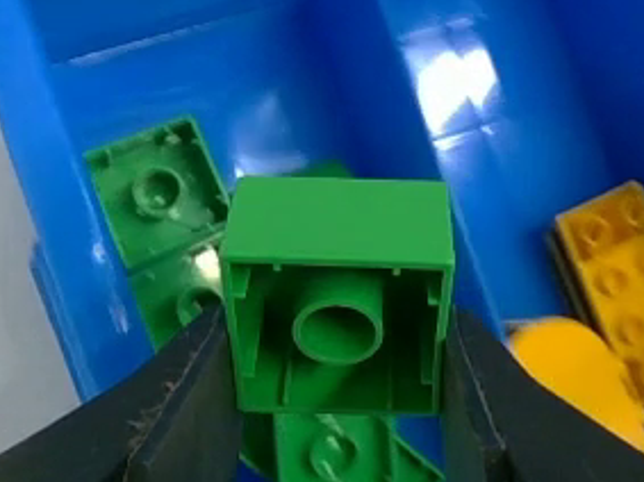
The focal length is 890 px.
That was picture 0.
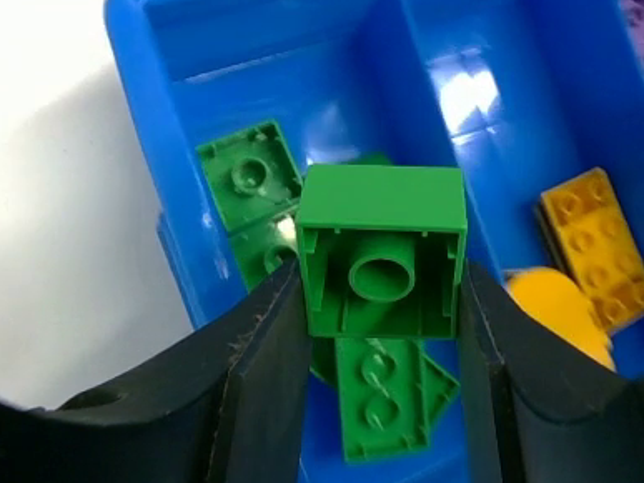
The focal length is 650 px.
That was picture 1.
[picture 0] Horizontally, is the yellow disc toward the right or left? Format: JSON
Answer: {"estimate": "right"}
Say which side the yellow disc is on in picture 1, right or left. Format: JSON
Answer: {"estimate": "right"}
